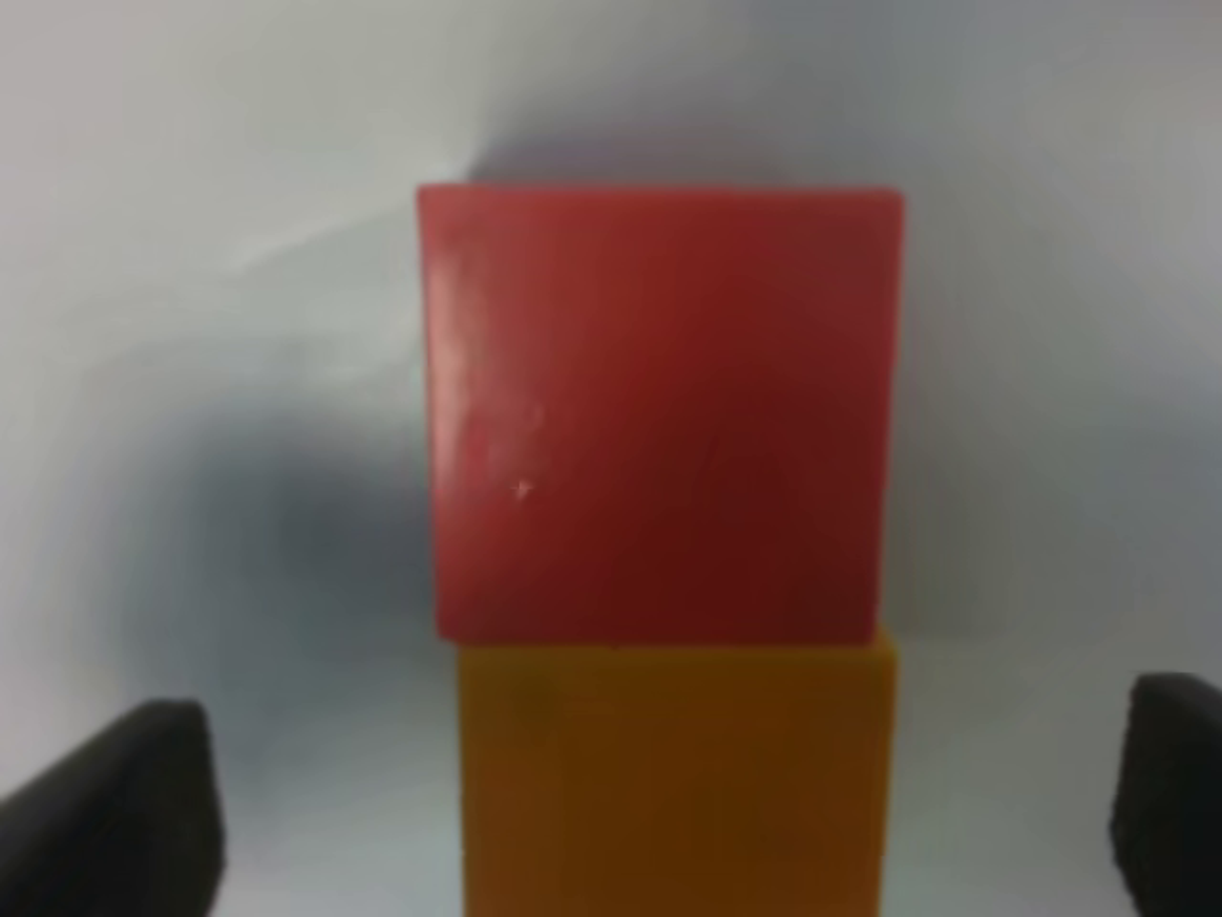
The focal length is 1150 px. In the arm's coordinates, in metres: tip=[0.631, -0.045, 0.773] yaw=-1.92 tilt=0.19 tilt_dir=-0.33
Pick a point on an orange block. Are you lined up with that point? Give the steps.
Orange block: at (673, 774)
Where the gripper would land: (651, 761)
Offset right in the image ≈ 0.001 m
Offset up in the image ≈ 0.008 m
Image right, in the arm's axes = (cos(yaw), sin(yaw)) = (cos(-1.92), sin(-1.92)) = (-0.342, -0.940)
Image up, in the arm's axes = (-sin(yaw), cos(yaw)) = (0.940, -0.342)
Move = offset right × image right + offset up × image up = 0.001 × (-0.342, -0.940) + 0.008 × (0.940, -0.342) = (0.007, -0.004) m
New position = tip + move = (0.631, -0.045) + (0.007, -0.004) = (0.638, -0.049) m
Length of the move = √(0.007² + (-0.004)²) = 0.008 m
Lined up (within 0.02 m)? 0.008 < 0.02, so yes
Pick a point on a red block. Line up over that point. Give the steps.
Red block: at (659, 409)
Where the gripper would land: (651, 761)
Offset right in the image ≈ 0.000 m
Offset up in the image ≈ 0.039 m
Image right, in the arm's axes = (cos(yaw), sin(yaw)) = (cos(-1.92), sin(-1.92)) = (-0.342, -0.940)
Image up, in the arm's axes = (-sin(yaw), cos(yaw)) = (0.940, -0.342)
Move = offset right × image right + offset up × image up = 0.000 × (-0.342, -0.940) + 0.039 × (0.940, -0.342) = (0.037, -0.013) m
New position = tip + move = (0.631, -0.045) + (0.037, -0.013) = (0.668, -0.058) m
Length of the move = √(0.037² + (-0.013)²) = 0.039 m
Already lined up (within 0.02 m)? 0.039 ≥ 0.02, so no
